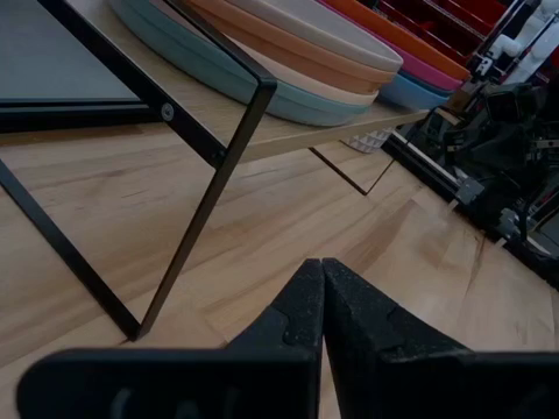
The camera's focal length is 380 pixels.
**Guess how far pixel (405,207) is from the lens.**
60 centimetres

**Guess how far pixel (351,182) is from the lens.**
57 centimetres

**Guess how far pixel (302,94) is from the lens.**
19 centimetres

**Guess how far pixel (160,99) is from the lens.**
17 centimetres

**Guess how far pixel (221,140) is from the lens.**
16 centimetres

